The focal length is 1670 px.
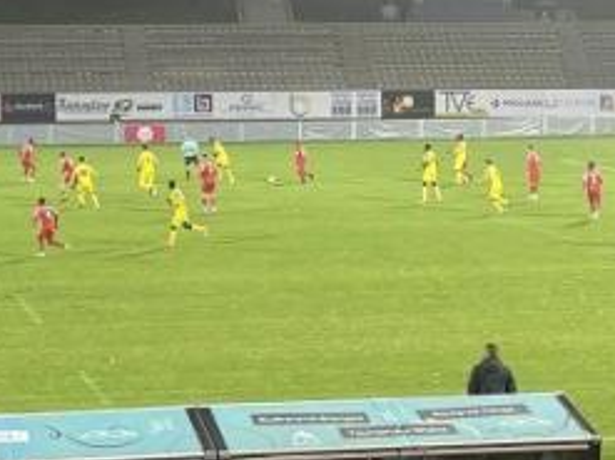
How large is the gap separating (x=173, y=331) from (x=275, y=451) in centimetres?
1090

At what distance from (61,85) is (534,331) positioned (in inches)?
2195

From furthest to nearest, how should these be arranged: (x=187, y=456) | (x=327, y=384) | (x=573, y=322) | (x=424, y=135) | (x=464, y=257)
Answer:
(x=424, y=135) → (x=464, y=257) → (x=573, y=322) → (x=327, y=384) → (x=187, y=456)

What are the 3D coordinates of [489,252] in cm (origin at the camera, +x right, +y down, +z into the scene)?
(355, 43, 3300)

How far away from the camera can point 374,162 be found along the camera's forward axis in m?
56.1

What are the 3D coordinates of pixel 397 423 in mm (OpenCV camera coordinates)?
(726, 1578, 13802)

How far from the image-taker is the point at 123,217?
38.9 meters

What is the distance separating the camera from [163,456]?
43.2 feet

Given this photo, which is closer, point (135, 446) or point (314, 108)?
point (135, 446)

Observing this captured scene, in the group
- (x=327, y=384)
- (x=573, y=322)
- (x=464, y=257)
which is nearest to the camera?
(x=327, y=384)

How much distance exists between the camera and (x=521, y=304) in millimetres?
26769

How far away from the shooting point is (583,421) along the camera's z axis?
1424cm

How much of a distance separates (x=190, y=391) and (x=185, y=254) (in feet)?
40.5

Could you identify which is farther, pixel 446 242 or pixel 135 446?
pixel 446 242

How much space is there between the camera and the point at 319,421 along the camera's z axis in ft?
45.3

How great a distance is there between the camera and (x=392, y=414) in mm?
13953

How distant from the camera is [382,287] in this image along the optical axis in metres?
28.5

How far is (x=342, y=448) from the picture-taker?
13.5 metres

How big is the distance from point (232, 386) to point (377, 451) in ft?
23.3

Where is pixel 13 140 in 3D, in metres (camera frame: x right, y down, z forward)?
(-11.68, -3.54, 65.70)

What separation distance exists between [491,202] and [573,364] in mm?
20022

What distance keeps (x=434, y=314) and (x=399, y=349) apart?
289 centimetres

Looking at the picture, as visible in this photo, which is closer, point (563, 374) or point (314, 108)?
point (563, 374)
